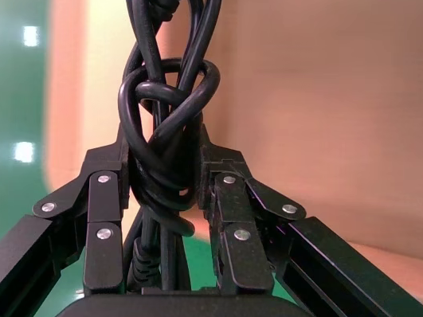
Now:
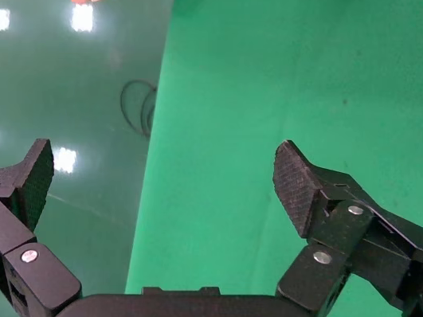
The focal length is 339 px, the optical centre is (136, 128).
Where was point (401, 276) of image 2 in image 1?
on the gripper
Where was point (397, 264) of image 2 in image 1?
on the gripper
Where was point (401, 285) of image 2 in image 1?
on the gripper
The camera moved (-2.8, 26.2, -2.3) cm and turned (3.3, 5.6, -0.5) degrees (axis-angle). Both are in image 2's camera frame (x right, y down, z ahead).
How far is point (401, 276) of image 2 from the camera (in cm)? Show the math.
Same point in image 1: it moves with the camera, so can't triangulate
Depth ≈ 9.9 cm
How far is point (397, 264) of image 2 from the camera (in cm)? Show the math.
Same point in image 1: it moves with the camera, so can't triangulate
Depth ≈ 9.8 cm
